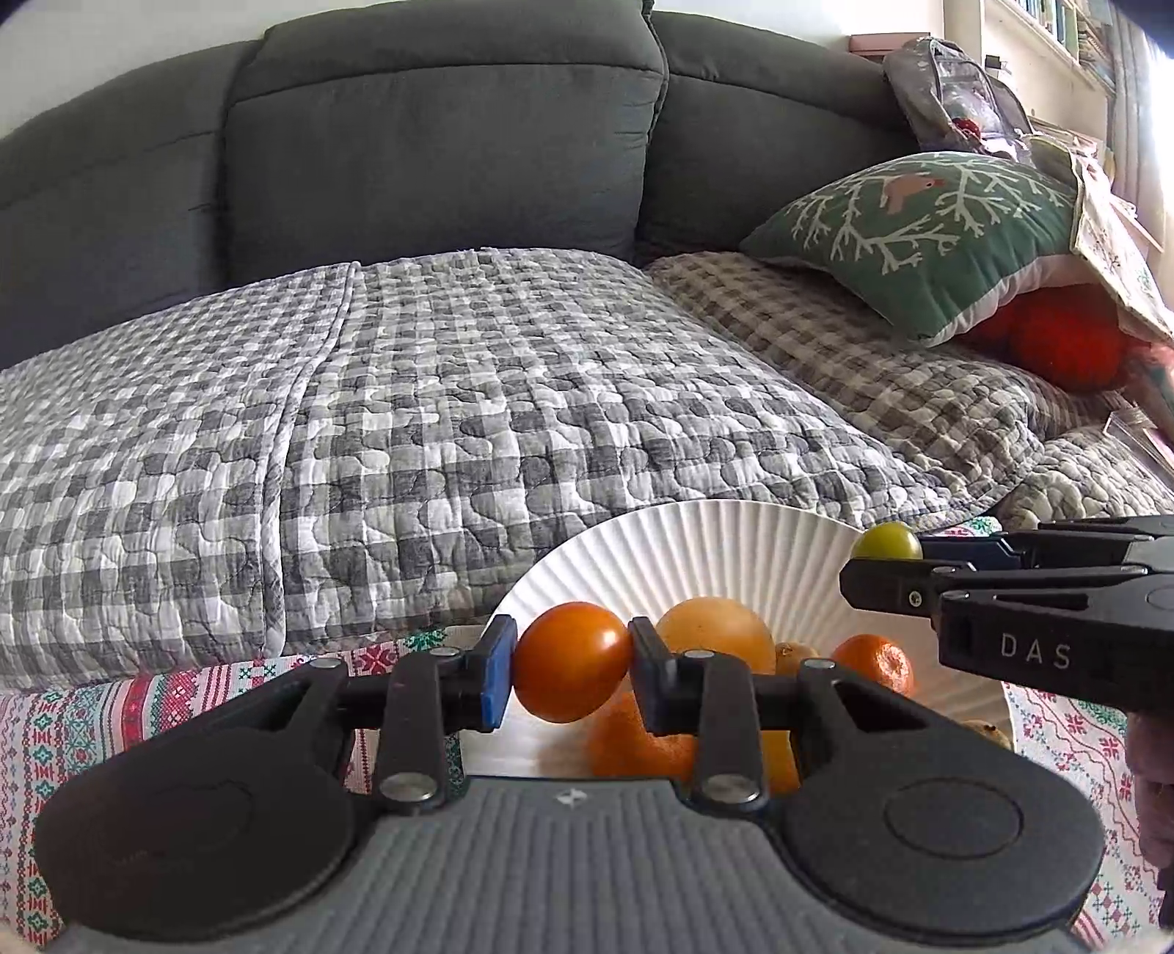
- Does the part of the green cushion at 925,235 fall inside the left half of the frame?
- No.
- Imagine arms parked at each side of the frame. Which arm, left or right, would need to stretch less to reach the green cushion at 925,235?
- Right.
